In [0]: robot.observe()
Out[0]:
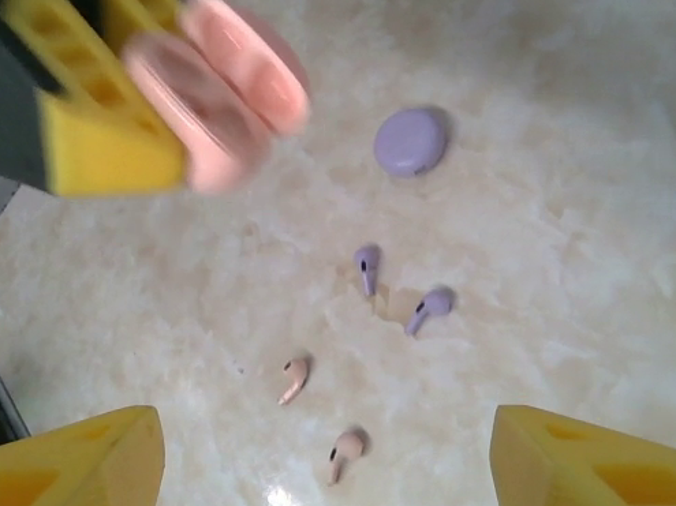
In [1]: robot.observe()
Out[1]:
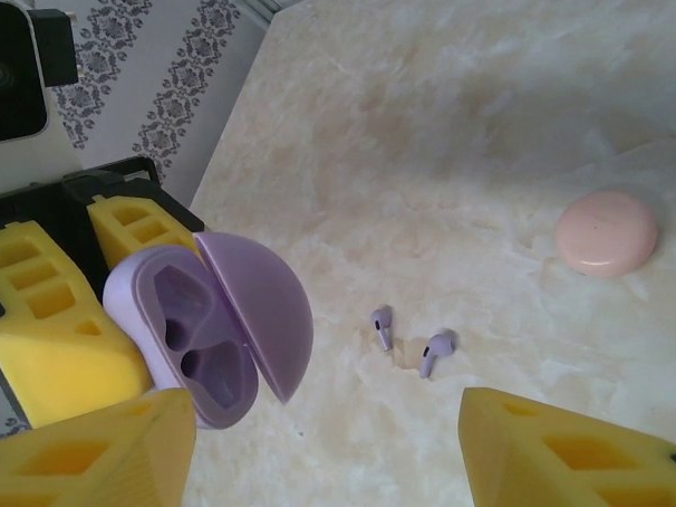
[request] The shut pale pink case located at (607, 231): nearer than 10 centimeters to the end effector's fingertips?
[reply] no
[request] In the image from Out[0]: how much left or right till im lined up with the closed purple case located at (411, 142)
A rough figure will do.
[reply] right by 6 centimeters
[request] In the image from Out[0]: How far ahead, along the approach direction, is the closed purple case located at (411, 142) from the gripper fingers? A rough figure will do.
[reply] about 28 centimeters
